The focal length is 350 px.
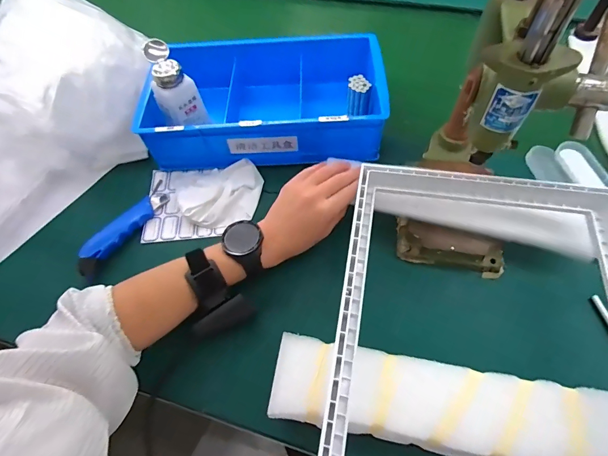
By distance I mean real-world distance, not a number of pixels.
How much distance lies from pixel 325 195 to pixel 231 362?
0.742ft

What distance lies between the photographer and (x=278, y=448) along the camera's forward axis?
460 millimetres

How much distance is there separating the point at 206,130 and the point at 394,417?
41.0 cm

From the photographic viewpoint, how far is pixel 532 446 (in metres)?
0.317

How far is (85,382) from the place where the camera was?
303 millimetres

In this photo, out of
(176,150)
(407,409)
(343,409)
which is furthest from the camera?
(176,150)

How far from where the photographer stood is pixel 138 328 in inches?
14.87

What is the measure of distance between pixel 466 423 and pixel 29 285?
2.068ft

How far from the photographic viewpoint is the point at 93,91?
463 millimetres

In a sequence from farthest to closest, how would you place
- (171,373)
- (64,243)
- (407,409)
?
1. (64,243)
2. (171,373)
3. (407,409)

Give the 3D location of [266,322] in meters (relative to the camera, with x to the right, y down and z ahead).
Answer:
(-0.046, 0.116, 0.433)

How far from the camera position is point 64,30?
0.532 metres

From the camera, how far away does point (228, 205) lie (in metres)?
0.507

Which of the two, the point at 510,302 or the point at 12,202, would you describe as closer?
the point at 510,302

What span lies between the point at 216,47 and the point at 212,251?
1.062ft

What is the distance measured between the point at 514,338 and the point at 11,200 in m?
0.711

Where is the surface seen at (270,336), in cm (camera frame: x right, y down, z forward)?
(-4.1, 13.3, 43.2)

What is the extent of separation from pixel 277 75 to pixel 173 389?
0.502 metres

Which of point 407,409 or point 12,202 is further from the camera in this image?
point 12,202

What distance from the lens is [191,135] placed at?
48.7 centimetres

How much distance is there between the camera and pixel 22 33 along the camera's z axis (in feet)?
1.601

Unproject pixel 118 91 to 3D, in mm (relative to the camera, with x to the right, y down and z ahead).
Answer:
(-264, -194, 500)

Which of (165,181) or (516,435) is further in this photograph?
(165,181)
